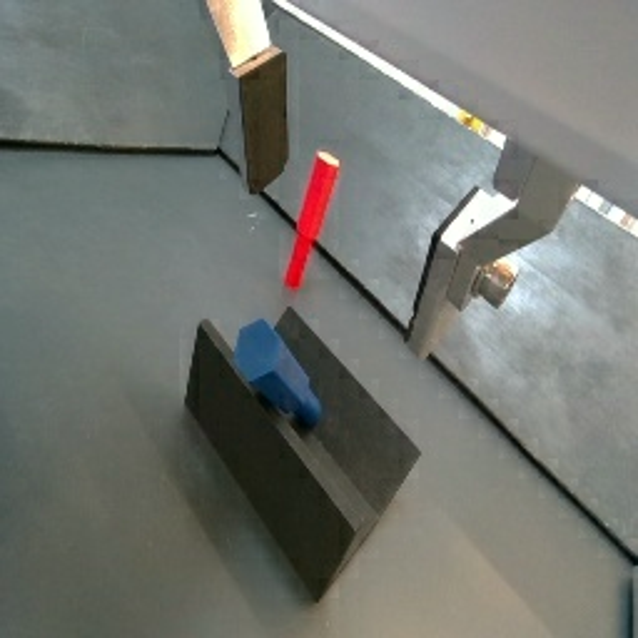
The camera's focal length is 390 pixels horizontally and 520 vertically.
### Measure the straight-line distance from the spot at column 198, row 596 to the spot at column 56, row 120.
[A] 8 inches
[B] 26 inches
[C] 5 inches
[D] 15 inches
[D] 15 inches

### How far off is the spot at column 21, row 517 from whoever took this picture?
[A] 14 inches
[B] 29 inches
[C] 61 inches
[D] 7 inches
[D] 7 inches

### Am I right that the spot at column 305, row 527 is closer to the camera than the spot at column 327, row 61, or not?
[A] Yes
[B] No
[A] Yes

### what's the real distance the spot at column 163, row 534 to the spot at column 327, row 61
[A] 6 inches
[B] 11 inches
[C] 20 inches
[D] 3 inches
[C] 20 inches

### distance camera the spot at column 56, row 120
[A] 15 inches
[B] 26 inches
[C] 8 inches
[A] 15 inches

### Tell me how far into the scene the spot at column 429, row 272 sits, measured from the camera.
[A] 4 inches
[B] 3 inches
[A] 4 inches

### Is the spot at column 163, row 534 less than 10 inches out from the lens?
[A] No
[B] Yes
[B] Yes

